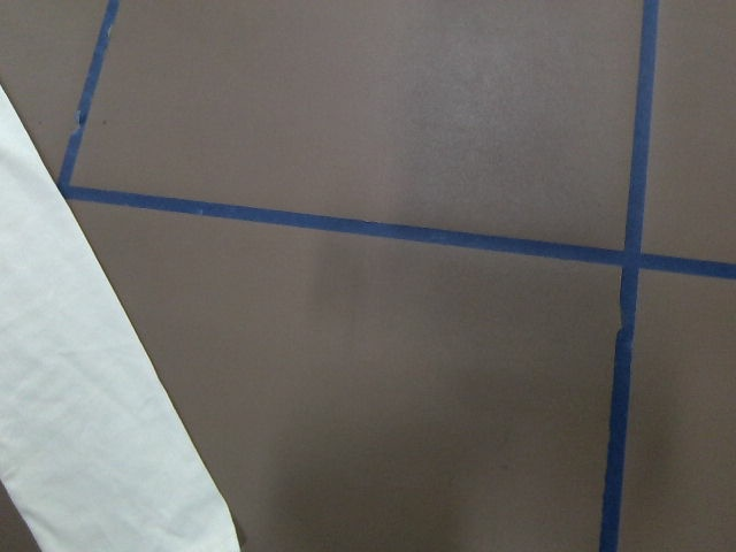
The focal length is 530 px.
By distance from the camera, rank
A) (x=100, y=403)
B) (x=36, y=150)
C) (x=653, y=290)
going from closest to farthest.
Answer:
(x=653, y=290) → (x=100, y=403) → (x=36, y=150)

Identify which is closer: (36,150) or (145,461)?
(145,461)

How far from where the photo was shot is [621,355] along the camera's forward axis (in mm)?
325

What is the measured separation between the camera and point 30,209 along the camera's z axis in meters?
0.391

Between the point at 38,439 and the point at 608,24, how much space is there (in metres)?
0.479

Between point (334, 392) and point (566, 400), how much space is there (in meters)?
0.144

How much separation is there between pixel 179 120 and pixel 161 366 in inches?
7.02

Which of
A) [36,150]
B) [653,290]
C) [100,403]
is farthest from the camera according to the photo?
[36,150]

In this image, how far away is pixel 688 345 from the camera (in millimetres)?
323

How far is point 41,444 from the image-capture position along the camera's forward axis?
35.5 centimetres

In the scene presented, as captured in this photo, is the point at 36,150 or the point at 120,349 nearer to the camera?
the point at 120,349

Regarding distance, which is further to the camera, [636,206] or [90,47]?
[90,47]

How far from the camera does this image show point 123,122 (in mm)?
396

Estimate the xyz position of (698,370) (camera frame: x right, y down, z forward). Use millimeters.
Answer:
(199, 58, 320)

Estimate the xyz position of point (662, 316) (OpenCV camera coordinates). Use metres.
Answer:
(0.181, 0.026, 0.327)

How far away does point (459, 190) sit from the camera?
35.6 centimetres

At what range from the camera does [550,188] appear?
349mm

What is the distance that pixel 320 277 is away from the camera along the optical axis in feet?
1.170

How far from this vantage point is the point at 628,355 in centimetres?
32.4

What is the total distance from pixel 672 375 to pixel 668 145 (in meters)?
0.147

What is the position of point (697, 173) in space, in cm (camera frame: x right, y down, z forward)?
(20.9, -6.5, 33.9)

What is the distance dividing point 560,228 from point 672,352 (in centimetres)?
10.0

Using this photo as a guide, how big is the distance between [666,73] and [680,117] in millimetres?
33
